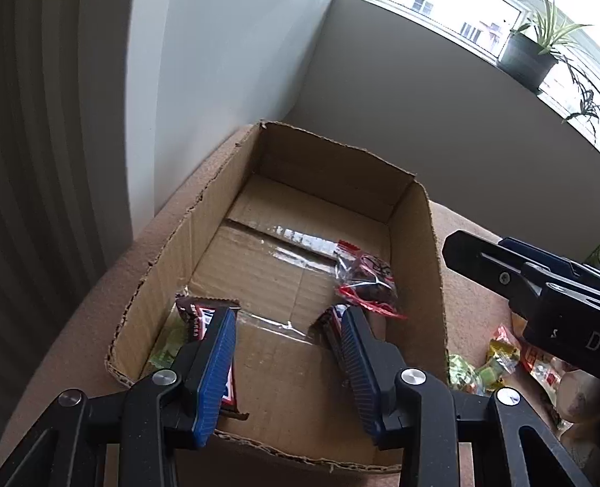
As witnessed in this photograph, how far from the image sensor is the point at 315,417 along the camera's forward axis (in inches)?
7.14

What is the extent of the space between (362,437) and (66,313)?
1.277 ft

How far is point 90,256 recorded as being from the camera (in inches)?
10.74

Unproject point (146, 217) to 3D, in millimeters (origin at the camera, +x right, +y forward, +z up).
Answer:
(-122, 240, 20)

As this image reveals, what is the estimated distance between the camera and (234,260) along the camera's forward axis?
0.244 metres

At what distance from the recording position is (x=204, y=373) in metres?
0.079

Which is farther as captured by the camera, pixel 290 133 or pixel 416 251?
pixel 290 133

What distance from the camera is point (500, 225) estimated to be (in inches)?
33.43

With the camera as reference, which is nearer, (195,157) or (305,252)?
(305,252)

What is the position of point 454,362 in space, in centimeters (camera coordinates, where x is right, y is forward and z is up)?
(12.1, 22.3, -9.3)

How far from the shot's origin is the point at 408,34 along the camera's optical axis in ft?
1.957

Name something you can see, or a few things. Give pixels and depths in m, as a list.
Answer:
- dark cake (367,279): 0.232 m
- open cardboard box (422,250): 0.248 m

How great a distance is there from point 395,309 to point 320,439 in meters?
0.109

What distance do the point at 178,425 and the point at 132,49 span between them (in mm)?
164

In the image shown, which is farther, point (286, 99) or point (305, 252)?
point (286, 99)

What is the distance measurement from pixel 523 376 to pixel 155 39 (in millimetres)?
409

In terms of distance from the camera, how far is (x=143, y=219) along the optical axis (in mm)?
236

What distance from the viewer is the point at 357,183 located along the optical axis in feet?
1.028
